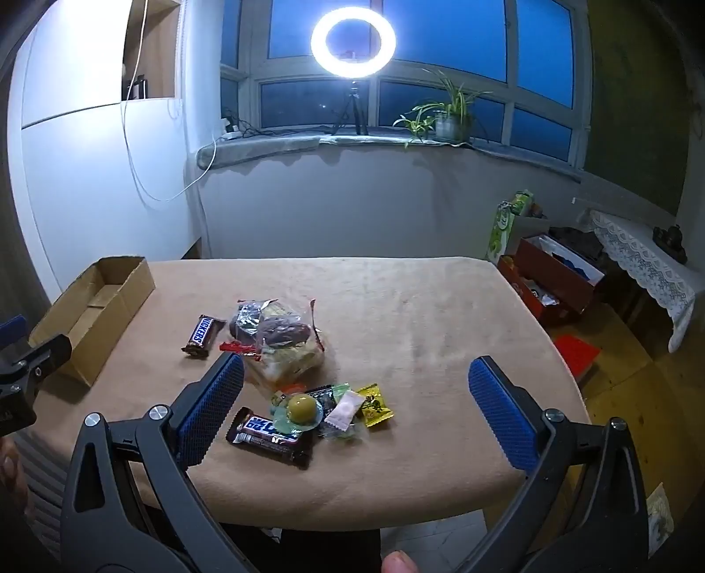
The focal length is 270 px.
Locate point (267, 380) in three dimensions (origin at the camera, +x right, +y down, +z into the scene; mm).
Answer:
(-87, 103, 253)

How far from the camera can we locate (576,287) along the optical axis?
1.981 ft

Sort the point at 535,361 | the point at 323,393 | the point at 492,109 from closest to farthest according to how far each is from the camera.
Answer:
the point at 323,393, the point at 535,361, the point at 492,109

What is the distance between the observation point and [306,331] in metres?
0.26

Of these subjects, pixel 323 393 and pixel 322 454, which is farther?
pixel 323 393

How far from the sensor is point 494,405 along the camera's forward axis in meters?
0.08

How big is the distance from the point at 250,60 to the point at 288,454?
5.710 feet

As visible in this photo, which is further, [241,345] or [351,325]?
[351,325]

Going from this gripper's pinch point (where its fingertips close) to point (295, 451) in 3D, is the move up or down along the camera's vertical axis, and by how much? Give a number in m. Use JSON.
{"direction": "down", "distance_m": 0.115}

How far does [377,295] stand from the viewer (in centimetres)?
41.9

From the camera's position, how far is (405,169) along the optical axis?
816 mm

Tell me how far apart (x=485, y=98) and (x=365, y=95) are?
779mm

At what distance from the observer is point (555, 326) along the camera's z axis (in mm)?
679

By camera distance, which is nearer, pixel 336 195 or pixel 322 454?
pixel 322 454

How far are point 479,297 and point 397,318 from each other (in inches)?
6.00

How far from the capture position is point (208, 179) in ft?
2.58

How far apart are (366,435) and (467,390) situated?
0.409 feet

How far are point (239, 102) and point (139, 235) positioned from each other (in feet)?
3.60

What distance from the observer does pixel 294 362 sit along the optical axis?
26.5cm

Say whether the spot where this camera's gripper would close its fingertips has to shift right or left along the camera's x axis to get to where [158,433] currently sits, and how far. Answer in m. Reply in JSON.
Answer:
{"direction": "left", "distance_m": 0.056}

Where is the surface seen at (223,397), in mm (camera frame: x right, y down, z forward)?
(-48, 45, 86)

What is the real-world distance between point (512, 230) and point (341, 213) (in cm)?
60.5

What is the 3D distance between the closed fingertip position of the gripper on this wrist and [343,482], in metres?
0.15

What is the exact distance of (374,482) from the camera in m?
0.19

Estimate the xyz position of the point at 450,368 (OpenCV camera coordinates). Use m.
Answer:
(0.116, 0.107, 0.298)

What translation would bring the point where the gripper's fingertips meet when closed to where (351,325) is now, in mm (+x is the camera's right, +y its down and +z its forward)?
(-3, 26, 234)

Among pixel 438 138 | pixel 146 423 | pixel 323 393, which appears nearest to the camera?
pixel 146 423
